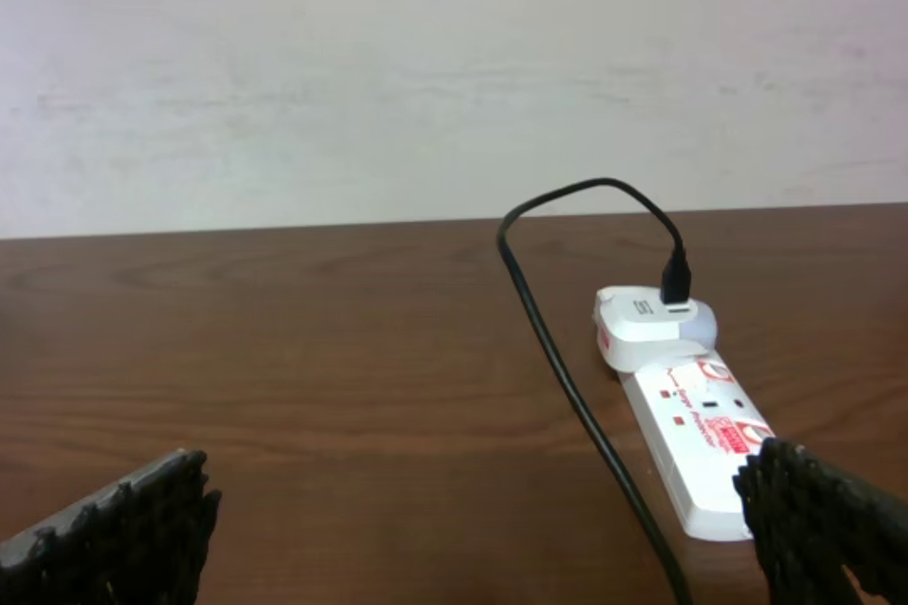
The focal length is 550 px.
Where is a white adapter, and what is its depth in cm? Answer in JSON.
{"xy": [705, 427], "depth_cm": 29.3}
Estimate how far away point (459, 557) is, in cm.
26.0
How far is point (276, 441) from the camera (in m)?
0.332
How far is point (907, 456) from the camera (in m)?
0.302
